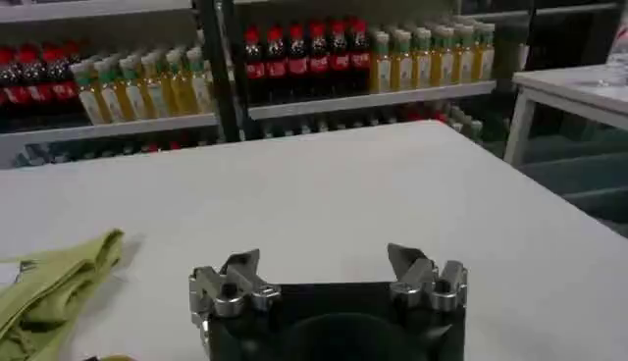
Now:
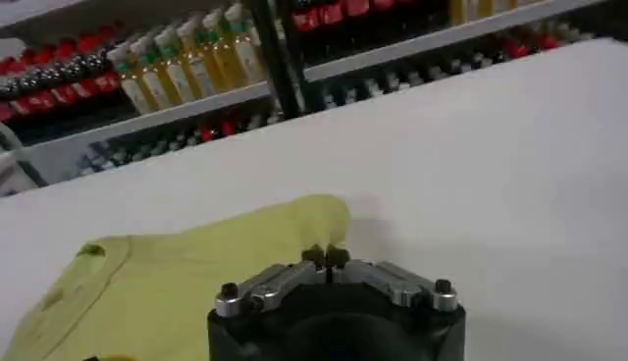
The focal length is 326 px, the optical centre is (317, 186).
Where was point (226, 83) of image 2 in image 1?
[178, 109]
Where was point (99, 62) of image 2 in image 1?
[60, 72]
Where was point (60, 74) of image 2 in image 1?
[16, 75]
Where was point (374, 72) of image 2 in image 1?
[308, 119]
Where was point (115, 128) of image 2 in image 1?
[64, 132]
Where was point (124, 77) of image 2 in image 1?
[82, 88]
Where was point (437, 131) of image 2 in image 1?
[318, 163]
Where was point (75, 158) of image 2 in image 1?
[10, 156]
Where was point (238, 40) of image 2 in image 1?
[195, 76]
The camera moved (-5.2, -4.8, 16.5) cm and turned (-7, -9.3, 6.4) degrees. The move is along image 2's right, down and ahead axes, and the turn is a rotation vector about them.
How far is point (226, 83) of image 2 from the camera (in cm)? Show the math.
Match in image 1: (178, 109)
Lens distortion: small
With the camera's turn undone = (178, 109) rotated by (7, 9.3, -6.4) degrees = (224, 84)
Parallax in x = 224 − 226 = -2 px, too small to triangulate
Depth ≈ 96.9 cm
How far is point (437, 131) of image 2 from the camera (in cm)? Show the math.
Match in image 1: (318, 163)
Lens distortion: small
With the camera's turn undone = (318, 163) rotated by (7, 9.3, -6.4) degrees = (367, 119)
Parallax in x = 367 − 437 = -70 px
Pixels from centre = 367 − 317 = 50 px
Depth = (focal length × move right − pixels from centre × move ahead) ÷ parallax = (326 × (-5.2) − 50 × 16.5) ÷ (-70) = (-1695.2 − 825) ÷ (-70) = -2520.2 ÷ (-70) = 36.0 cm
